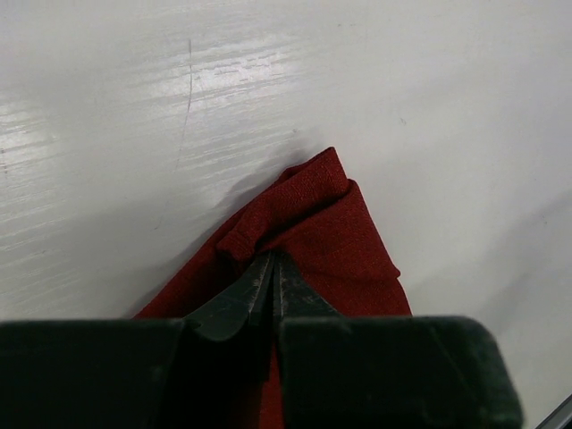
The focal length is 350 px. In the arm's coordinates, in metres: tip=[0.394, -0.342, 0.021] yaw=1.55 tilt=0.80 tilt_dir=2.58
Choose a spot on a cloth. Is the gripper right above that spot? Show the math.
Cloth: pixel (331, 224)
Where the gripper would land: (266, 252)
Error right in the picture ≈ 0.026 m
Error up in the picture ≈ 0.012 m
Picture right, in the arm's axes = (cos(yaw), sin(yaw)) = (cos(1.55), sin(1.55)) = (0.021, 1.000)
Picture up, in the arm's axes = (-sin(yaw), cos(yaw)) = (-1.000, 0.021)
Move = error right · picture right + error up · picture up = 0.026 · (0.021, 1.000) + 0.012 · (-1.000, 0.021) = (-0.011, 0.026) m
Target = tip + move = (0.394, -0.342) + (-0.011, 0.026) = (0.383, -0.316) m
Length of the move = √((-0.011)² + 0.026²) = 0.028 m
Lined up (within 0.02 m)? 0.028 ≥ 0.02, so no
